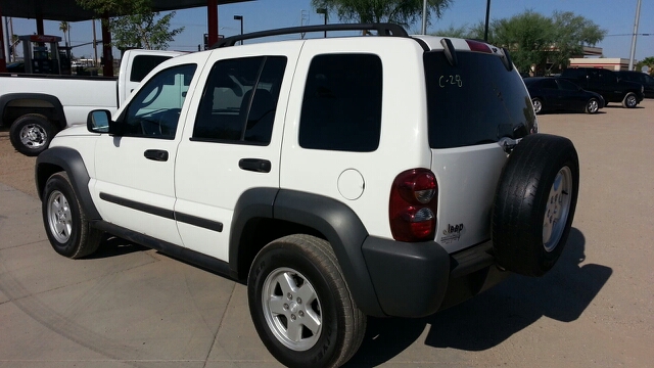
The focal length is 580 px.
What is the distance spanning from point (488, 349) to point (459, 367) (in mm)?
341

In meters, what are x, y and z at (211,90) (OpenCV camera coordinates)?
(-0.80, -0.65, 3.97)

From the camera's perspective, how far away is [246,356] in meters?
3.68

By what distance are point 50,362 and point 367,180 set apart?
234 cm

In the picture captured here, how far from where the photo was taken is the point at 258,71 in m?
3.69

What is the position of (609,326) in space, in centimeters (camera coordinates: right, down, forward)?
(202, 102, 412)

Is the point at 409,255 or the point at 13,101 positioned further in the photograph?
the point at 13,101

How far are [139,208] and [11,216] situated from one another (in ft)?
11.4

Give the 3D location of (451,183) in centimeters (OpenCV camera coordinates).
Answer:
(65, 0, 301)

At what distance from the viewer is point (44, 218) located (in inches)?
218

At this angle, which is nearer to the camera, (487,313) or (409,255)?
(409,255)

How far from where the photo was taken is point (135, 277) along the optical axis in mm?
4973

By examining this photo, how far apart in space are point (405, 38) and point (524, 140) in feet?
3.12

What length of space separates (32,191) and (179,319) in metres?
5.14

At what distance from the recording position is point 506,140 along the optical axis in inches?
136

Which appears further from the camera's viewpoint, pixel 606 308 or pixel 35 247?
pixel 35 247

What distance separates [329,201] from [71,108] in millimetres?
9093

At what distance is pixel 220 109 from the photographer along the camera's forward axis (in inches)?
153

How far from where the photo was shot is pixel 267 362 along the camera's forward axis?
3.61 meters

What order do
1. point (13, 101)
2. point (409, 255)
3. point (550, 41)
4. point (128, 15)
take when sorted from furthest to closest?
point (550, 41) → point (128, 15) → point (13, 101) → point (409, 255)

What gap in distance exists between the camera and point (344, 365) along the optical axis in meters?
3.55

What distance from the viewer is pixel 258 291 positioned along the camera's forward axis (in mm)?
3547

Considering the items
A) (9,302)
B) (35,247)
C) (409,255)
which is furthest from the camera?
(35,247)
